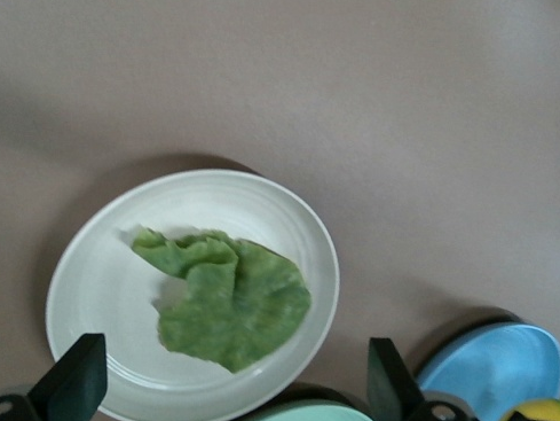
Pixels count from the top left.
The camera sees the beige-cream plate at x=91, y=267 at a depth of 0.28 m.
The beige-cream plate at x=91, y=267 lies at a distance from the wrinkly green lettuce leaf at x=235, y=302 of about 0.10 m.
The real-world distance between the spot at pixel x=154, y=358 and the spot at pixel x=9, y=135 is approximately 0.18 m.
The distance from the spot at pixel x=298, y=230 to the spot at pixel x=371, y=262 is 0.09 m.
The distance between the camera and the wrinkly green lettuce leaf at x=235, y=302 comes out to 0.32 m.
